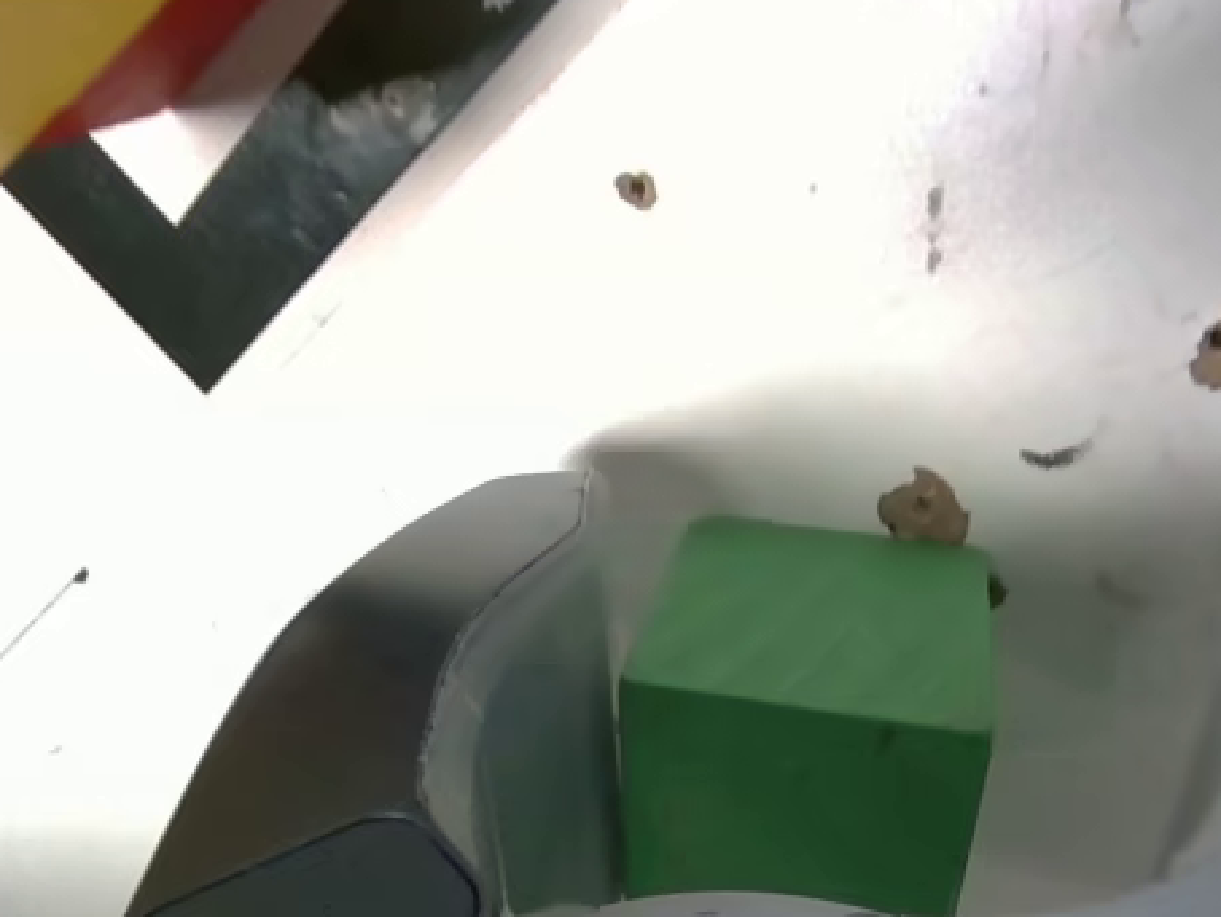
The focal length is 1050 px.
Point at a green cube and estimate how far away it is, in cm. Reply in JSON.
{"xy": [816, 713], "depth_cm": 11.3}
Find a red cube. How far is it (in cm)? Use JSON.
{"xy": [200, 25], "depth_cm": 11.9}
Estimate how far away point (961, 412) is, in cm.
13.1
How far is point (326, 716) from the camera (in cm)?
8.4
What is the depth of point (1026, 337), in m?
0.124
